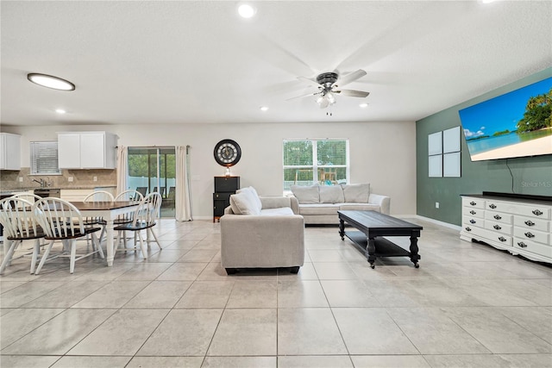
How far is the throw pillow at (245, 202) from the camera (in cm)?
271.7
